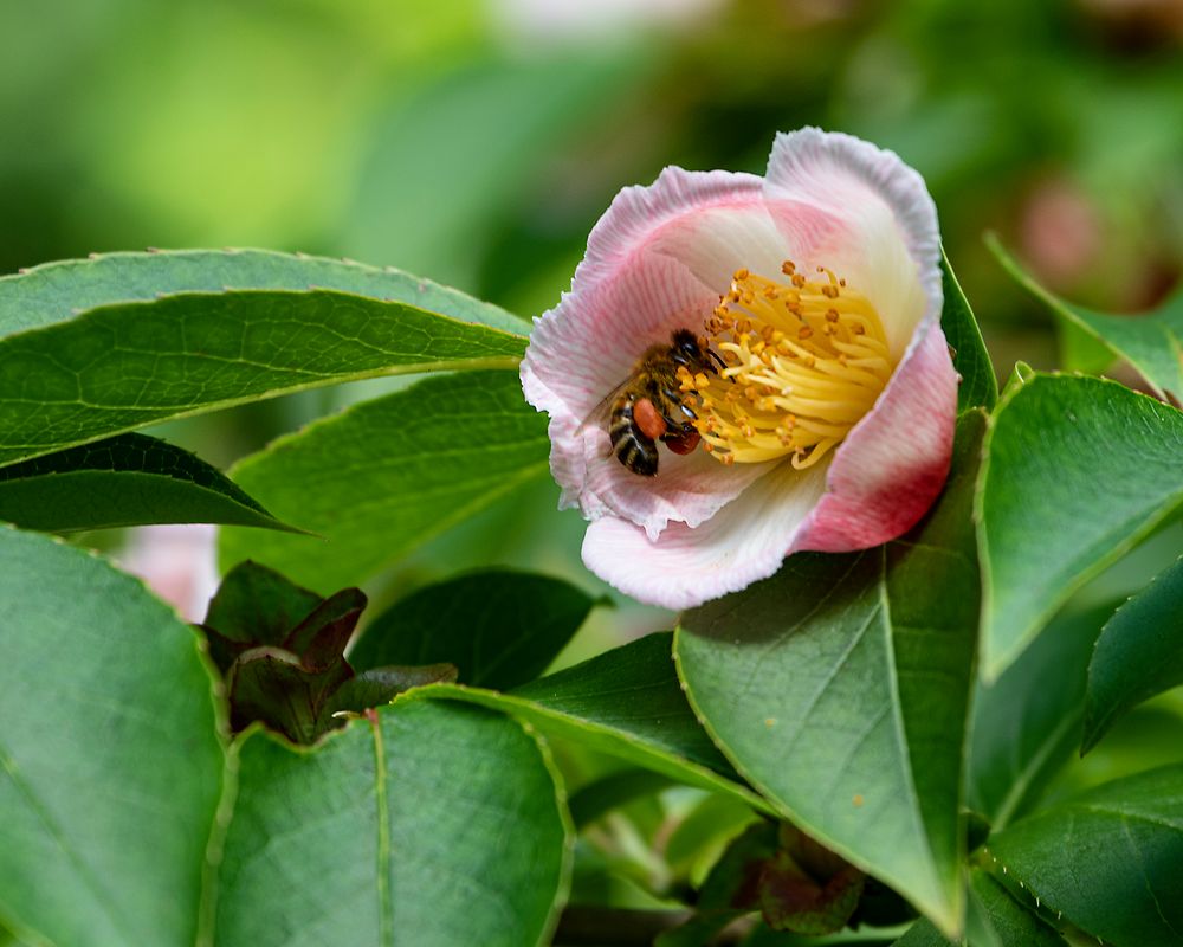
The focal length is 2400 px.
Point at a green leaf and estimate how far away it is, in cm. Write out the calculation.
Pixel: (857, 693)
Edge pixels: (860, 867), (960, 423)
Size in the image = sqrt((960 - 860)^2 + (867 - 423)^2) = 455 px
Actual size ≈ 3.6 cm
Depth = focal length * actual size / size in the image = 2400 * 3.6 / 455 = 19.0 cm
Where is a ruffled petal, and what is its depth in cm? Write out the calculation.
Pixel: (621, 332)
Edge pixels: (600, 516), (667, 168)
Size in the image = sqrt((667 - 600)^2 + (516 - 168)^2) = 354 px
Actual size ≈ 3.3 cm
Depth = focal length * actual size / size in the image = 2400 * 3.3 / 354 = 22.4 cm
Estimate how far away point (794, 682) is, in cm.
19.5
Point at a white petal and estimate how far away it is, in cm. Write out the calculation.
Pixel: (709, 545)
Edge pixels: (605, 580), (825, 485)
Size in the image = sqrt((825 - 605)^2 + (580 - 485)^2) = 240 px
Actual size ≈ 2.2 cm
Depth = focal length * actual size / size in the image = 2400 * 2.2 / 240 = 22.0 cm
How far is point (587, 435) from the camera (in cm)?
22.5
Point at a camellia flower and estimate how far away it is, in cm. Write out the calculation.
Pixel: (763, 373)
Edge pixels: (614, 582), (891, 153)
Size in the image = sqrt((891 - 614)^2 + (582 - 153)^2) = 511 px
Actual size ≈ 4.8 cm
Depth = focal length * actual size / size in the image = 2400 * 4.8 / 511 = 22.5 cm
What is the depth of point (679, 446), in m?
0.230
